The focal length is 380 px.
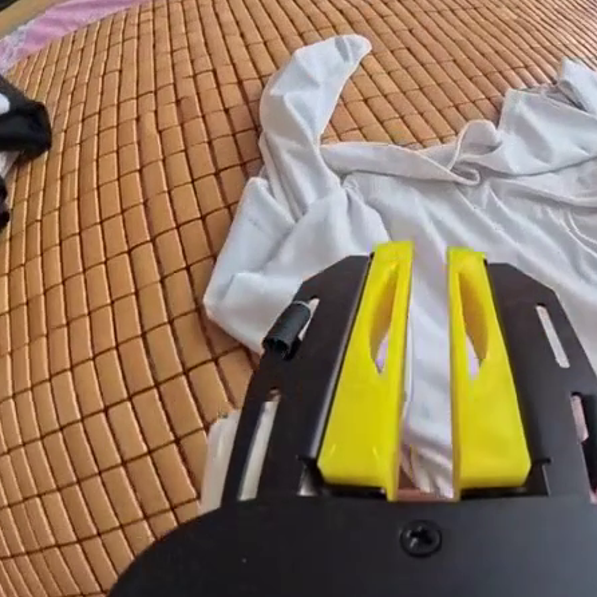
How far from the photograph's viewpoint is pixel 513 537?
1.74 inches

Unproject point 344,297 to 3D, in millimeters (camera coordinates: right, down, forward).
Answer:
(12, 0, 98)

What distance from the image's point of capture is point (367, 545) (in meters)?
0.051

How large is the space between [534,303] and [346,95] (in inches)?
13.98

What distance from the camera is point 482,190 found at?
29.7cm

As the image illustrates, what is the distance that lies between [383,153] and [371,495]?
0.294 metres

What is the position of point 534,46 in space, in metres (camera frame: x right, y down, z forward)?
(0.315, -0.364, 0.381)

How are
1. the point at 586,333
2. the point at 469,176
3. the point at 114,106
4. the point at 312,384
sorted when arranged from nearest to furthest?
the point at 312,384, the point at 586,333, the point at 469,176, the point at 114,106

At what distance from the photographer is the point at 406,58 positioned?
382 mm

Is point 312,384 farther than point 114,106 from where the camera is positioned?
No

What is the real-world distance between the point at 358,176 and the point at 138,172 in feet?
0.700

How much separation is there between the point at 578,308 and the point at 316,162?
0.839 ft

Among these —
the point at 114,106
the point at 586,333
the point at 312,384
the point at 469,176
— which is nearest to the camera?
the point at 312,384

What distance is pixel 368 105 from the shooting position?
35.5 centimetres

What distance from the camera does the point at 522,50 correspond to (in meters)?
0.379

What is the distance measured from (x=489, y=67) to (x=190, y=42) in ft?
1.297

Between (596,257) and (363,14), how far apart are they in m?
0.443

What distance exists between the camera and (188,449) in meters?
0.256

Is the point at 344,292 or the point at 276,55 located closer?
the point at 344,292

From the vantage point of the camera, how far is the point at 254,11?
45.1cm

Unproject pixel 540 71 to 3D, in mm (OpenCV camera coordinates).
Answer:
(299, -299, 359)

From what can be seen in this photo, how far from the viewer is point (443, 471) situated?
0.223 meters

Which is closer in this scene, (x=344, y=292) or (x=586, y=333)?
(x=344, y=292)
